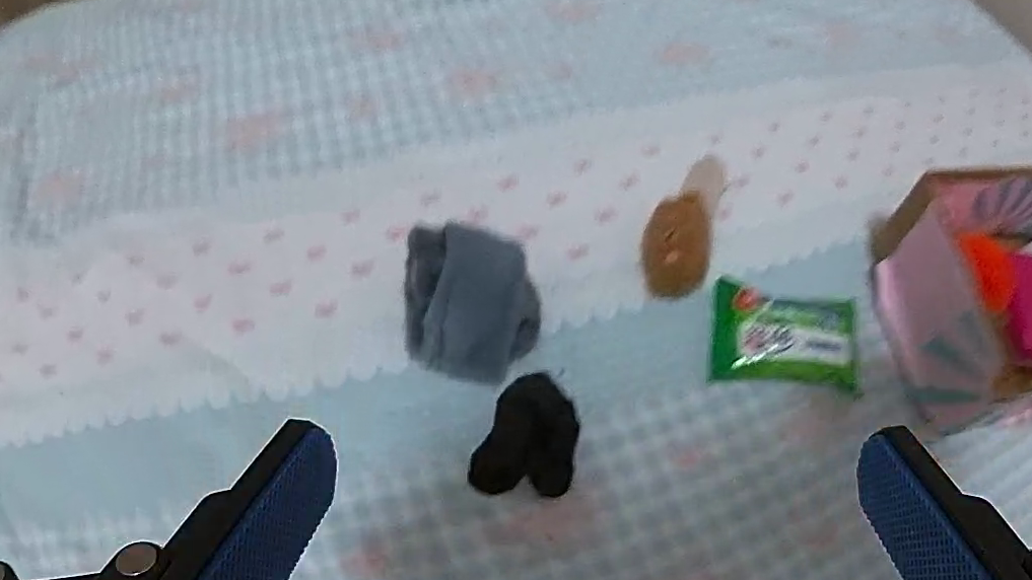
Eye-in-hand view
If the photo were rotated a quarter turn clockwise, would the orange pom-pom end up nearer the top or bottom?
bottom
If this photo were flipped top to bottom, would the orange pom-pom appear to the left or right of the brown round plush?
right
